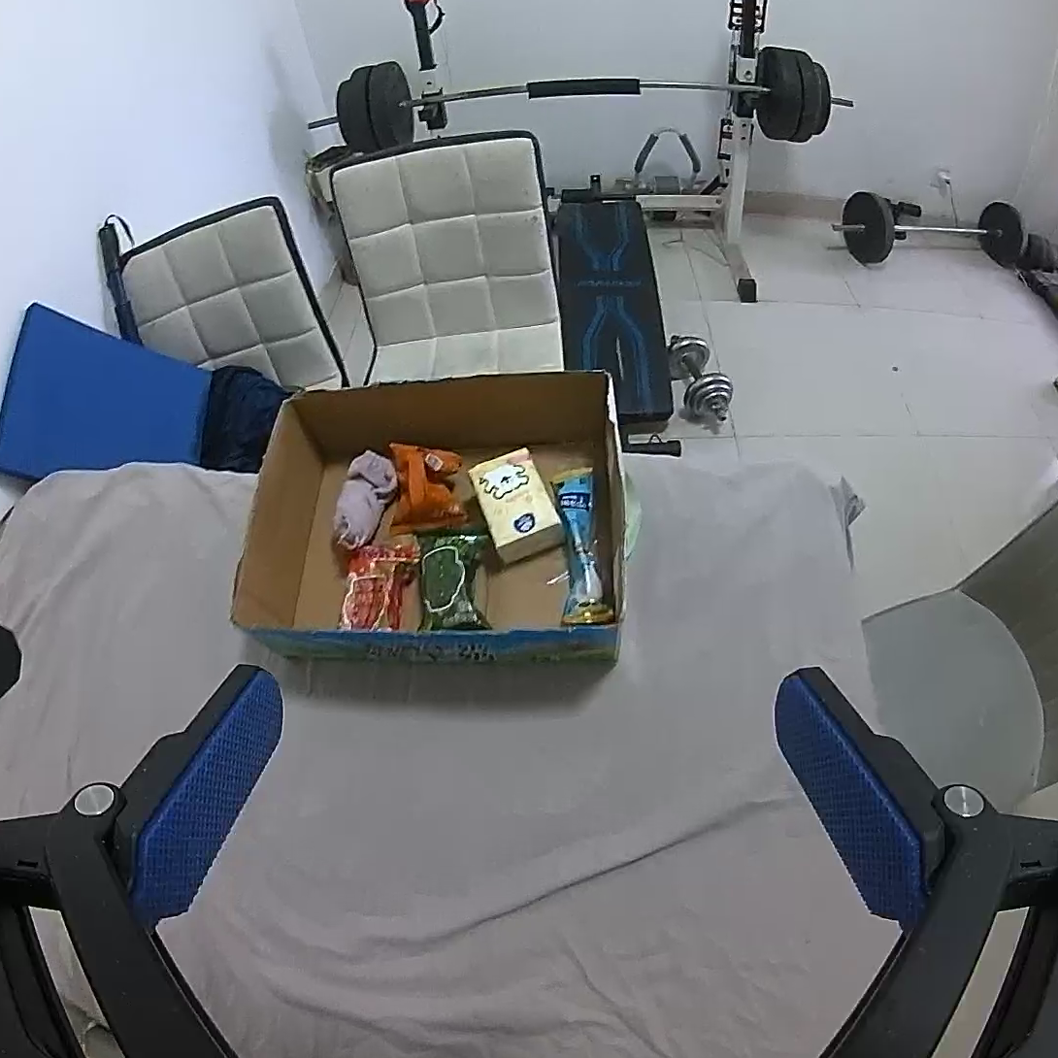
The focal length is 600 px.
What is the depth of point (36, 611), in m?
0.574
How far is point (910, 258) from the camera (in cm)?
191.9
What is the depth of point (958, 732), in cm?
65.4
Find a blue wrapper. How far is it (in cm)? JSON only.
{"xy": [581, 549], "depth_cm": 53.3}
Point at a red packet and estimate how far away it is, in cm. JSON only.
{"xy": [371, 587], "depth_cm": 53.9}
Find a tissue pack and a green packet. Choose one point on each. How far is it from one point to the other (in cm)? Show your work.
Tissue pack: pixel (516, 503), depth ≈ 54.6 cm
Green packet: pixel (447, 580), depth ≈ 52.3 cm
Difference in the image plane ≈ 9.1 cm
Depth difference = 54.6 - 52.3 = 2.3 cm
Distance = √(difference in the image plane² + depth difference²) = √(9.1² + 2.3²) = 9.4 cm
